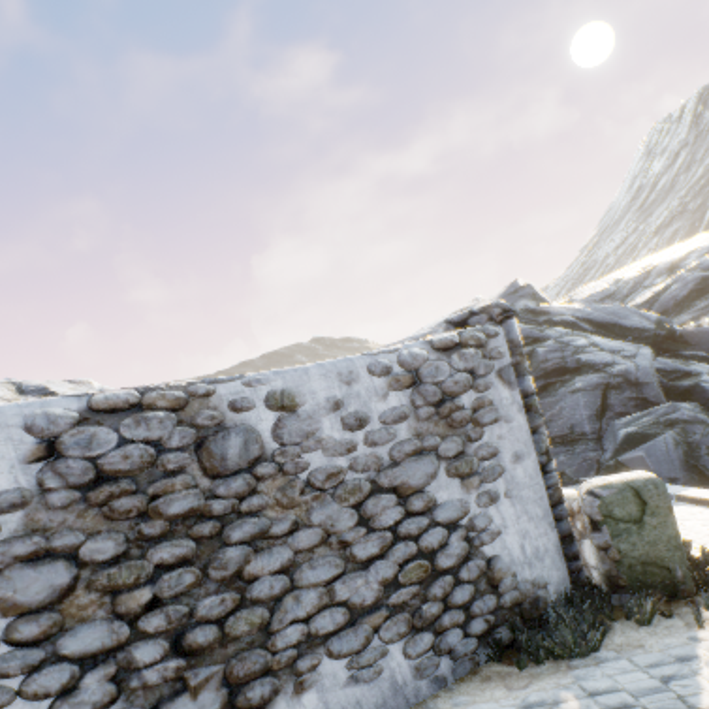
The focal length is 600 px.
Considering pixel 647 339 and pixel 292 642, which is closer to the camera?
pixel 292 642

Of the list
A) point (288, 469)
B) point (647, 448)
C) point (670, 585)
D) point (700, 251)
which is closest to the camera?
point (288, 469)

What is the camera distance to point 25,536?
3.39 metres

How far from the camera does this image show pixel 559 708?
4.25 metres

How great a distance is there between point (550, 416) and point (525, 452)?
30.2ft

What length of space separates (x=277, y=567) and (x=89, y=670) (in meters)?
1.48

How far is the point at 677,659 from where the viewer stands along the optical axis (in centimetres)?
469

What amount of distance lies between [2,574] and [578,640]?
177 inches

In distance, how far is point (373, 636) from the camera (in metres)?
4.63

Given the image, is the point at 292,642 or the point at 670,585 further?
the point at 670,585

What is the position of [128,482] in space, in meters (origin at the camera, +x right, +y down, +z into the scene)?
(-1.54, 0.88, 3.86)

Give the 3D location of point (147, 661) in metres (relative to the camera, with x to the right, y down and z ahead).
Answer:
(-1.36, 2.02, 3.59)

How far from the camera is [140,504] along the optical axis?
3.86 metres

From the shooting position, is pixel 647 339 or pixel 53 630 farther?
pixel 647 339

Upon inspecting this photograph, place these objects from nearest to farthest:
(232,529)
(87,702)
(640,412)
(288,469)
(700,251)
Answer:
(87,702) < (232,529) < (288,469) < (640,412) < (700,251)

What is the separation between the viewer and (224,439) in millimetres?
4367

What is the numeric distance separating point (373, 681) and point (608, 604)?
274cm

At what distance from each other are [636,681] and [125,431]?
4.12m

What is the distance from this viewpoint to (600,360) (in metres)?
14.9

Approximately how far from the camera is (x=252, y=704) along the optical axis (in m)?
3.91

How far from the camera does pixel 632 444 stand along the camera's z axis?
13.4m

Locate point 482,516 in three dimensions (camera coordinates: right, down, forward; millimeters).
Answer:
(1166, 1539, 5665)

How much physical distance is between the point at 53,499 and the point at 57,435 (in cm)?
42
